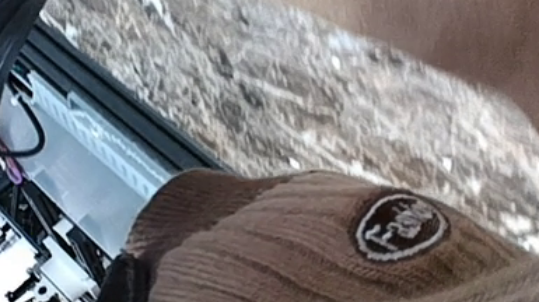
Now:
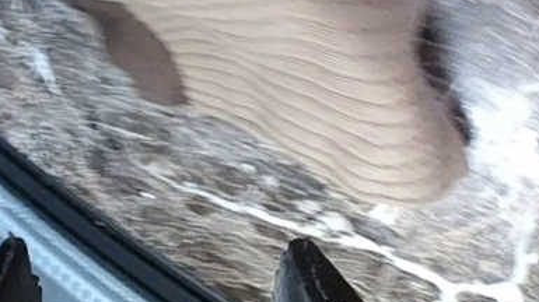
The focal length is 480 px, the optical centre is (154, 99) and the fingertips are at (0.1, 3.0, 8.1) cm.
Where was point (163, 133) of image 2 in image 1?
[330, 101]
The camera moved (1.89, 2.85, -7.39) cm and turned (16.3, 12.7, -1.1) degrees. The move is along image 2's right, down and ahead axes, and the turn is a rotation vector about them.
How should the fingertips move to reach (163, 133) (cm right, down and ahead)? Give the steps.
Same point in image 1: (330, 101)
Lens distortion: small
With the camera's turn undone = (330, 101) rotated by (-16.3, -12.7, 1.1) degrees = (219, 240)
Disparity in y = 240 − 133 = 107 px
Pixels from centre = 240 − 99 = 141 px
Depth = (focal length × move down − pixels from centre × move ahead) ÷ disparity = (480 × 2.85 − 141 × (-7.39)) ÷ 107 = (1368 − (-1041.99)) ÷ 107 = 2409.99 ÷ 107 = 22.5 cm
Right of the camera = (x − centre x) × depth ÷ focal length = (163 − 154) × 22.5 ÷ 480 = 0.4 cm
Down from the camera = (y − centre y) × depth ÷ focal length = (133 − 99) × 22.5 ÷ 480 = 1.6 cm
From the fingertips = (right, down, depth) − fingertips = (0.4, 1.6, 22.5) − (0.1, 3.0, 8.1) = (0.3, -1.4, 14.4) cm
Is that point where the fingertips would close? no
